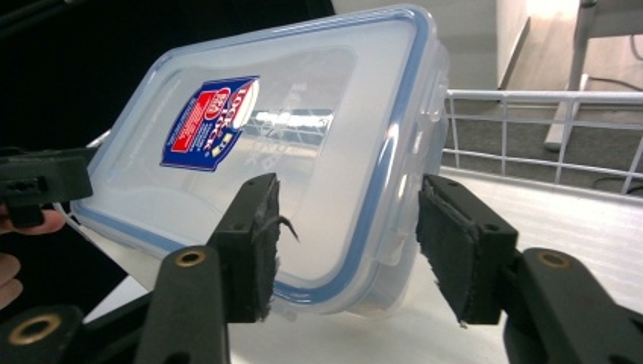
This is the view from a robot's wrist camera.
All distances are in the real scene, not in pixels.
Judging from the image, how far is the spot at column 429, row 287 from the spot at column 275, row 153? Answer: 0.246 meters
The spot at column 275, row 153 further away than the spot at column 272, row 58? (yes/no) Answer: no
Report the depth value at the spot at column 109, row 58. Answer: 1.046 meters
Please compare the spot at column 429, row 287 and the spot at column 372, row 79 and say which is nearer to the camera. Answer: the spot at column 372, row 79
